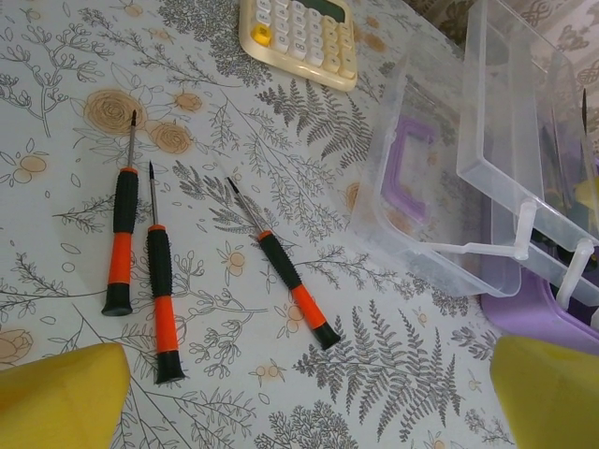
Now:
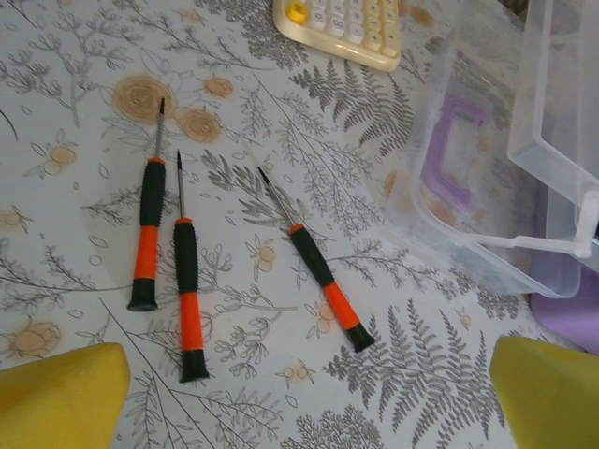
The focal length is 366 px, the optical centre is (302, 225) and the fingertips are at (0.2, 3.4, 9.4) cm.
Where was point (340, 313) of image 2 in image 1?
[307, 314]
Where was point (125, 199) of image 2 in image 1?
[98, 208]
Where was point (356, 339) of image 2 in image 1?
[323, 337]
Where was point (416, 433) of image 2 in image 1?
[380, 424]
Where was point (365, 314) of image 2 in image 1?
[331, 314]
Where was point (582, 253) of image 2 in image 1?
[521, 255]
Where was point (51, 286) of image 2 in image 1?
[23, 293]
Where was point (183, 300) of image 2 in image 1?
[158, 304]
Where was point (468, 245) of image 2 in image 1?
[425, 253]
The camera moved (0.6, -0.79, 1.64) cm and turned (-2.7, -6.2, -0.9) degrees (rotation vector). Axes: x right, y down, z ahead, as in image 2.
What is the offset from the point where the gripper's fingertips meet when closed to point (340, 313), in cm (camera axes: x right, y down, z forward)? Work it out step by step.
In image 1: (307, 314)
Lens distortion: small
With the camera's turn undone = (307, 314) rotated by (2.7, 6.2, 0.9) degrees = (345, 297)
Disparity in y = 297 - 313 = -16 px
Pixels from centre = 297 - 225 = 72 px
Depth = (focal length * move down - pixels from centre * move ahead) / disparity = (366 * (-0.79) - 72 * 1.64) / (-16) = (-289.14 - 118.08) / (-16) = -407.22 / (-16) = 25.5 cm
Right of the camera = (x - centre x) * depth / focal length = (340 - 302) * 25.5 / 366 = 2.6 cm
Down from the camera = (y - centre y) * depth / focal length = (313 - 225) * 25.5 / 366 = 6.1 cm
From the fingertips = (right, down, depth) - fingertips = (2.6, 6.1, 25.5) - (0.2, 3.4, 9.4) = (2.4, 2.7, 16.1) cm
Between the fingers? no
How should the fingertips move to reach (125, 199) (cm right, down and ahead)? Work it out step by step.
In image 1: (98, 208)
Lens distortion: small
With the camera's turn undone = (98, 208) rotated by (2.7, 6.2, 0.9) degrees = (147, 189)
Disparity in x = 147 - 125 = 22 px
Pixels from centre = 147 - 302 = -155 px
Depth = (focal length * move right - pixels from centre * move ahead) / disparity = (366 * 0.6 - (-155) * 1.64) / 22 = (219.6 - (-254.2)) / 22 = 473.8 / 22 = 21.5 cm
Right of the camera = (x - centre x) * depth / focal length = (125 - 302) * 21.5 / 366 = -10.4 cm
Down from the camera = (y - centre y) * depth / focal length = (199 - 225) * 21.5 / 366 = -1.5 cm
From the fingertips = (right, down, depth) - fingertips = (-10.4, -1.5, 21.5) - (0.2, 3.4, 9.4) = (-10.6, -4.9, 12.1) cm
Between the fingers? no
